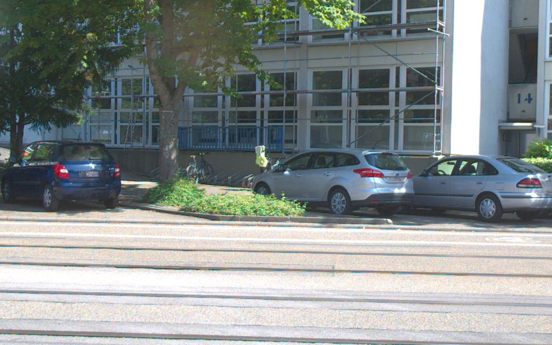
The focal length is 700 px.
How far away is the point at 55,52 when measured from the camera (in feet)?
62.4

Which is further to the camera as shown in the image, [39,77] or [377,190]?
[39,77]

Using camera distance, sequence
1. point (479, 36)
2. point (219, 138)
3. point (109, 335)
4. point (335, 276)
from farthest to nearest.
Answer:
point (219, 138)
point (479, 36)
point (335, 276)
point (109, 335)

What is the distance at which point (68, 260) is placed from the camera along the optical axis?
9086 mm

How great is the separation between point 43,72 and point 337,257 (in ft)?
46.1

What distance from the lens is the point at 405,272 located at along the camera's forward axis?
8.43m

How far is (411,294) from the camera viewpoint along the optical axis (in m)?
7.05

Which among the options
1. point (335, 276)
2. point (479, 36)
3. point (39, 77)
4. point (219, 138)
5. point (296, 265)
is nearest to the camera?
point (335, 276)

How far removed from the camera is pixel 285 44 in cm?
2504

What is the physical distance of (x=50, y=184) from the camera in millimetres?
15250

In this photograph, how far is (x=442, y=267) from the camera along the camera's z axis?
8.76 meters

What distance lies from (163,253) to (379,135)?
15619 mm

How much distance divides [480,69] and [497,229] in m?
13.6

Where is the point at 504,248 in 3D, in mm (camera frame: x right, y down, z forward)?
(3538, 1125, 10648)

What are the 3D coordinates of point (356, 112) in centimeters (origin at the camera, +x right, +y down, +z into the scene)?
(285, -202, 2474)

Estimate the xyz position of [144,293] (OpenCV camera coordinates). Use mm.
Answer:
(-1316, 1164, 7086)

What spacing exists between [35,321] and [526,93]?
87.8 feet

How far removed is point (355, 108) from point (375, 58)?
1945mm

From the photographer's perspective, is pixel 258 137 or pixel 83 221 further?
pixel 258 137

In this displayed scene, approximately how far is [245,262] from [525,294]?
3.57 metres

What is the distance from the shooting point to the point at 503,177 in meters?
14.7

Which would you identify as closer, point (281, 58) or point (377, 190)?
point (377, 190)

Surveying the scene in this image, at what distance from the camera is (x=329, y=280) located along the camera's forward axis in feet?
25.6
